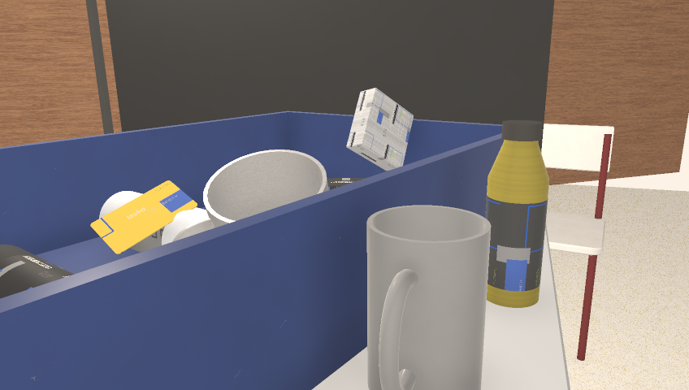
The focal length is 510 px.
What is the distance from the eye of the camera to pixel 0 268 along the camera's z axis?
0.361m

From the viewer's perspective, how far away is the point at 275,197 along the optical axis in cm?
43.4

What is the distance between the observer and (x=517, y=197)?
1.300 feet

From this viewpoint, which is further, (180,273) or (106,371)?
(180,273)

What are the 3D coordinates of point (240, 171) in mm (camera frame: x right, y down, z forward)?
(-83, -19, 406)

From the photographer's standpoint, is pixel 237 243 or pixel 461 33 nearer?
pixel 237 243

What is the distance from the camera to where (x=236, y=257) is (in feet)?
0.827

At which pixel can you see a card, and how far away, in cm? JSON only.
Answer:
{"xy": [142, 216], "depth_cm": 48.4}

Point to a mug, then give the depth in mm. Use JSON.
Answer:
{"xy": [431, 300], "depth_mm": 271}

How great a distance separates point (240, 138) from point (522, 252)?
0.471 metres

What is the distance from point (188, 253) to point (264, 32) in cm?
106.5

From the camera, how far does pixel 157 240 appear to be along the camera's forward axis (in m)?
0.484

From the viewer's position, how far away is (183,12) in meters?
1.259

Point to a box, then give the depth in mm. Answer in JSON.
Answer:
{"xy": [380, 130], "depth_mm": 640}

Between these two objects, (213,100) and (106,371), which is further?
(213,100)

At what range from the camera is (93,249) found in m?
0.560

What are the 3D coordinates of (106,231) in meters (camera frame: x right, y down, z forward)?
(-0.220, 0.034, 0.471)

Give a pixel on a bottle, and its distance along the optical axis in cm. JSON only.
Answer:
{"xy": [517, 216], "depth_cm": 40.0}

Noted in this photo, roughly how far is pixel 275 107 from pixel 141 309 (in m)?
1.065

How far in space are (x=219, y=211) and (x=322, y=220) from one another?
12.6cm

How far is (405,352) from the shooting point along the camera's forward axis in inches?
11.15
